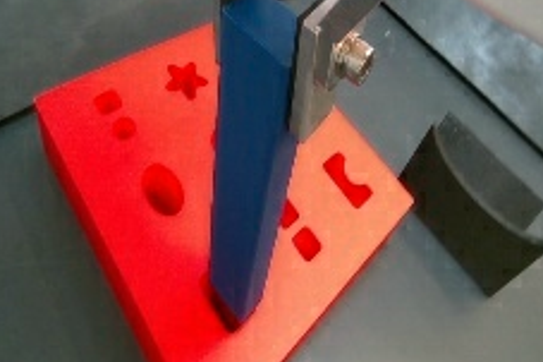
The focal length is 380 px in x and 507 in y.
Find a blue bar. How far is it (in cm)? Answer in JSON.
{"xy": [254, 145], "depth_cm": 15.3}
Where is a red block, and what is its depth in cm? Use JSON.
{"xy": [130, 142], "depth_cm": 29.1}
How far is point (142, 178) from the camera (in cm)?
27.9
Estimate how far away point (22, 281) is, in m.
0.27
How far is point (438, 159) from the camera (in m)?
0.35
